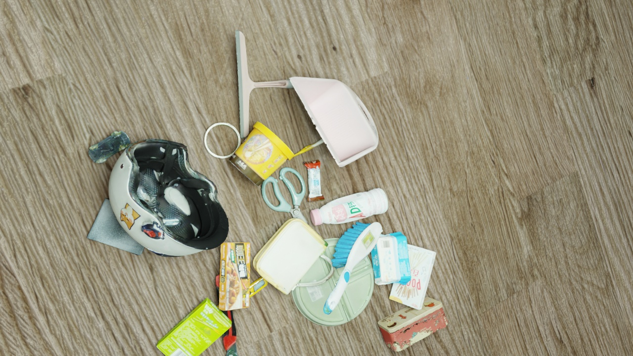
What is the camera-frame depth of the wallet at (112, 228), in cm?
102.0
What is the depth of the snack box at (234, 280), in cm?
106.4
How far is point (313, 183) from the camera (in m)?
1.136
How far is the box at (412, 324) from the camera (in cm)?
120.4
